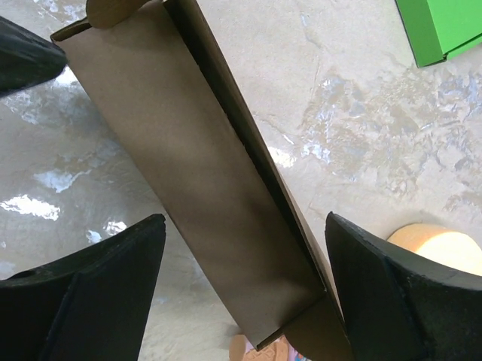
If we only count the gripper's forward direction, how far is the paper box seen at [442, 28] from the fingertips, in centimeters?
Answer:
18.6 cm.
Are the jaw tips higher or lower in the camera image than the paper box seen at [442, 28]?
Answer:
Lower.
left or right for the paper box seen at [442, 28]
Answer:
Right.
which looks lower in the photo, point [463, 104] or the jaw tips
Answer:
The jaw tips.
